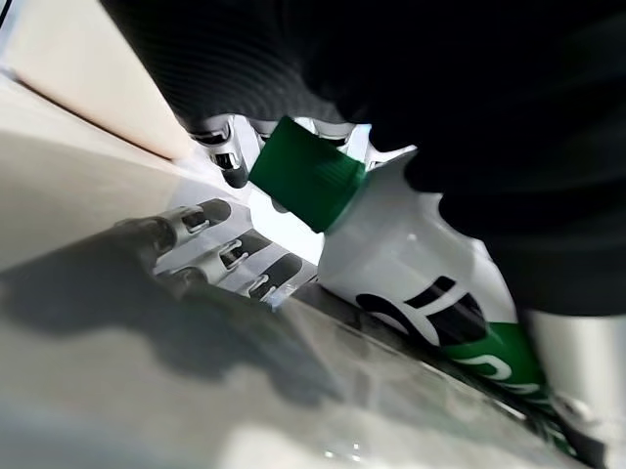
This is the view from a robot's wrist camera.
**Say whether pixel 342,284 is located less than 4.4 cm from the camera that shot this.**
No

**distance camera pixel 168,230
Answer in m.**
0.12 m

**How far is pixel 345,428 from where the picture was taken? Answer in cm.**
7 cm

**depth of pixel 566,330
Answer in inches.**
3 in

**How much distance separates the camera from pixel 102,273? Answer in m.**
0.08 m

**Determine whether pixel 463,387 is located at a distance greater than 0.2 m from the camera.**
No

